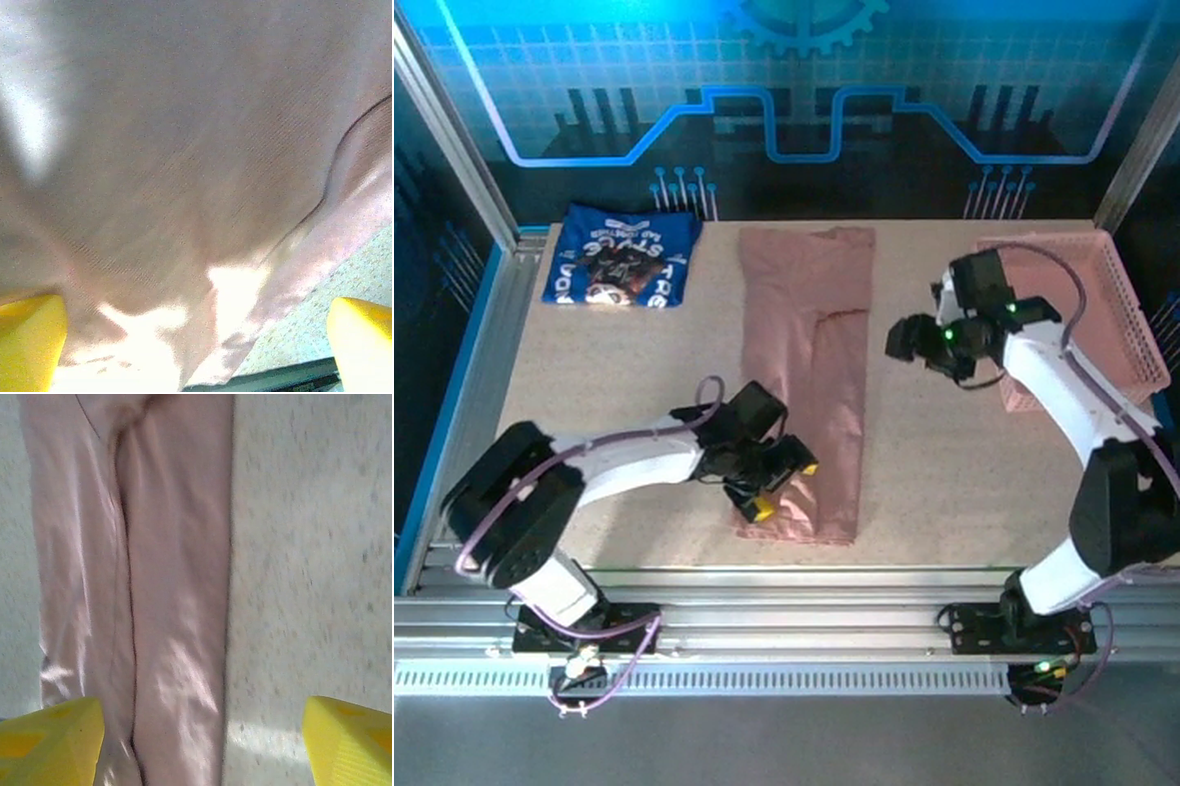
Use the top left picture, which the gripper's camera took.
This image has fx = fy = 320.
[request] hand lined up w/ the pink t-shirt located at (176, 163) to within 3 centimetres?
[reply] no
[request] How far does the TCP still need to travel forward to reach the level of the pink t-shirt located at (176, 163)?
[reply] 1.4 centimetres
